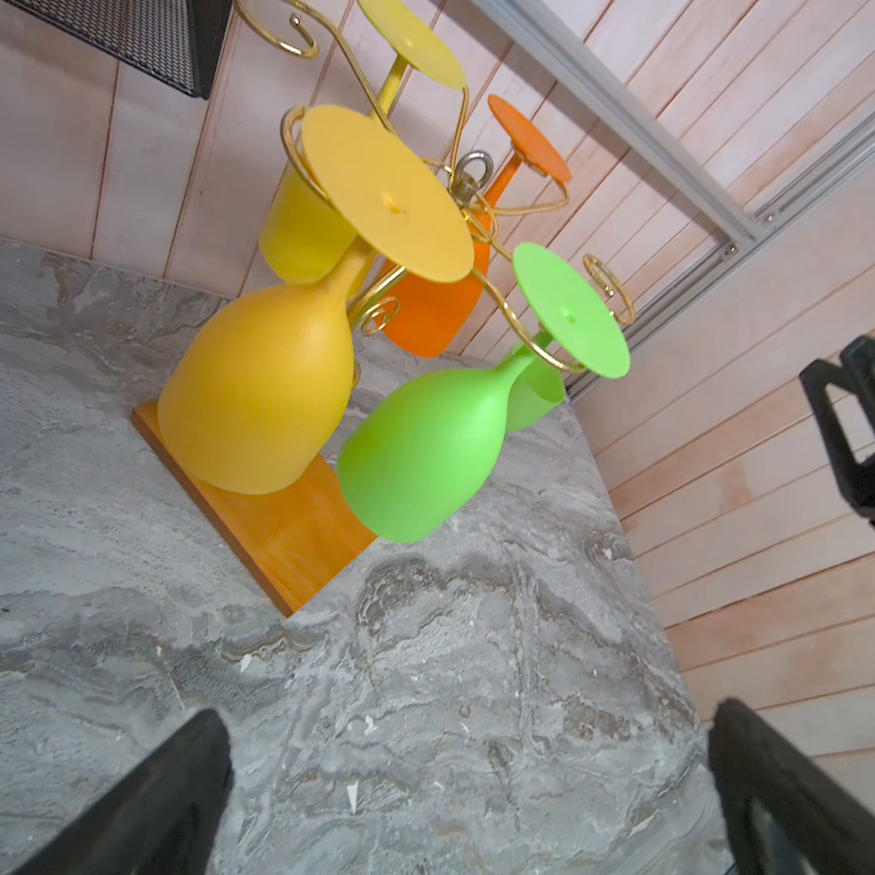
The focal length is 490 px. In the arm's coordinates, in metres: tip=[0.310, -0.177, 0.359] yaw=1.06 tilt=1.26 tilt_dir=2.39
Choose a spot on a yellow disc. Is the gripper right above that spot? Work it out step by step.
Yellow disc: at (387, 195)
Where the gripper would land: (147, 845)
Error right in the picture ≈ -0.038 m, ignoring height (the point only appears right of the landing spot because of the viewpoint)
Error up in the picture ≈ 0.161 m
Picture right, in the arm's axes = (cos(yaw), sin(yaw)) = (cos(1.06), sin(1.06)) = (0.489, 0.872)
Picture up, in the arm's axes = (-sin(yaw), cos(yaw)) = (-0.872, 0.489)
Move = error right * picture right + error up * picture up = -0.038 * (0.489, 0.872) + 0.161 * (-0.872, 0.489) = (-0.159, 0.046) m
Goal = tip + move = (0.310, -0.177) + (-0.159, 0.046) = (0.151, -0.131) m
Length of the move = sqrt((-0.159)^2 + 0.046^2) = 0.166 m
Lined up (within 0.02 m)? 0.166 >= 0.02, so no
